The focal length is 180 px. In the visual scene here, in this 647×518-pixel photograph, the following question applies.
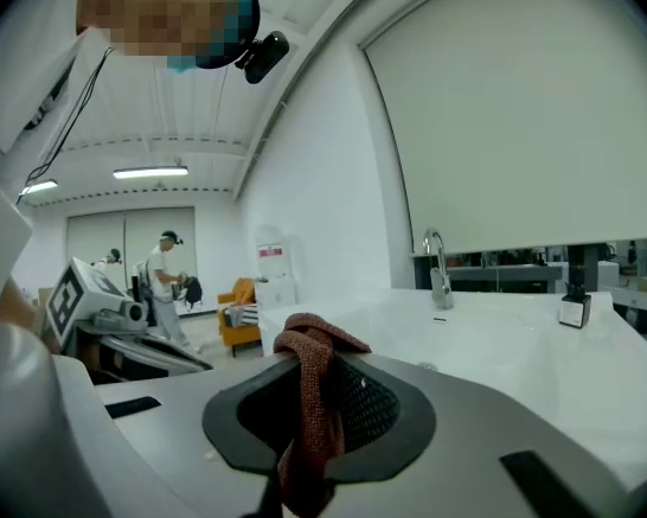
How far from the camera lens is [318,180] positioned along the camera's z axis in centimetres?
119.7

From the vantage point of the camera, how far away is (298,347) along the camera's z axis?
0.307 ft

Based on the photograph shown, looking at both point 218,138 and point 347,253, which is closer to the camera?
point 347,253

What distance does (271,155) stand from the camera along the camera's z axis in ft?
6.364

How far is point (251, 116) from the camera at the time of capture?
179.6 cm

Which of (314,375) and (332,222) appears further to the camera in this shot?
(332,222)

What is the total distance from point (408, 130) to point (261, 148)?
222.3 centimetres

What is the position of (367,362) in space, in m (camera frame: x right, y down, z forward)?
(0.023, 0.054, 0.084)

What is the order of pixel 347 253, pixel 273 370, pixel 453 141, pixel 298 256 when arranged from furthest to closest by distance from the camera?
1. pixel 298 256
2. pixel 347 253
3. pixel 453 141
4. pixel 273 370

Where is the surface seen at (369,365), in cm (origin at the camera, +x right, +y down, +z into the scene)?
(2.3, 5.3, 8.0)

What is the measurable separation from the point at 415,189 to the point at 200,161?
330.8 centimetres

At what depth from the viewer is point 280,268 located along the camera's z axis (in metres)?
1.498

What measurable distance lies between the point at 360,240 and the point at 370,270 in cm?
16.6

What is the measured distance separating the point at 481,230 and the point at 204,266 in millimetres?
4394

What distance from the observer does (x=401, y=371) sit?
7.2 centimetres

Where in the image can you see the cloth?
(313, 417)

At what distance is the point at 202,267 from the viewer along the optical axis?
347.9 cm

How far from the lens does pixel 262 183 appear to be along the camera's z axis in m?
2.275
